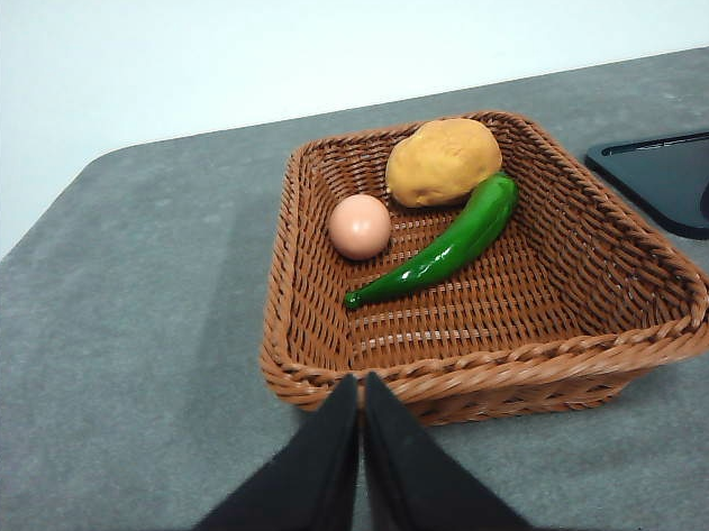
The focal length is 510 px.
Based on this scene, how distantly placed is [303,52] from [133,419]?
537 mm

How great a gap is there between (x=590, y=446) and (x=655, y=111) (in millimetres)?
463

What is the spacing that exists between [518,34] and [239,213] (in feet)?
1.55

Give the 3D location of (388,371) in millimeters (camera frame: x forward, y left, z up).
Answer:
(201, -13, -42)

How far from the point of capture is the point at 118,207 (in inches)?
21.22

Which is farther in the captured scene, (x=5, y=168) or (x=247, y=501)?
(x=5, y=168)

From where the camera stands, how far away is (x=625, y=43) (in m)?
0.72

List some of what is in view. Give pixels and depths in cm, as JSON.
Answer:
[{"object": "wicker basket", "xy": [475, 377], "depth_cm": 19.4}]

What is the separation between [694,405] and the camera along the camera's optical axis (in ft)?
0.79

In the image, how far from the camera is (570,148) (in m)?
0.50

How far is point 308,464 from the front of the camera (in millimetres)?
82

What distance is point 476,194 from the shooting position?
1.188 ft

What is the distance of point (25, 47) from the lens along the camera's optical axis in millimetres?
630

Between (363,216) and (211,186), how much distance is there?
266 mm

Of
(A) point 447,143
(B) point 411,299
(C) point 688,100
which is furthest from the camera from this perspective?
(C) point 688,100

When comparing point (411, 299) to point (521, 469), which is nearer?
point (521, 469)

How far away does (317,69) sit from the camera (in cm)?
68.7

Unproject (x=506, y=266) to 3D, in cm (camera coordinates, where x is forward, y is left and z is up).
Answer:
(33.7, -10.0, -0.1)
